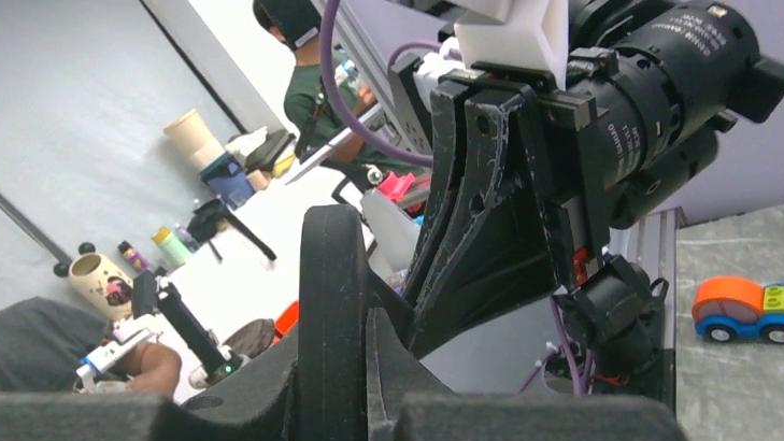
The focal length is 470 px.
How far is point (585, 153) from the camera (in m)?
0.18
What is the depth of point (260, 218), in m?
2.95
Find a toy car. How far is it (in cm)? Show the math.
Location: (740, 309)
Edges: (751, 337), (752, 281)
Size in pixels = sqrt((752 - 751)**2 + (337 - 281)**2) = 56 px
Physical size ~ 5.7 cm
Distance = focal length * physical size / size in pixels = 470 * 5.7 / 56 = 47.8 cm
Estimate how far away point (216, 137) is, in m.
3.21
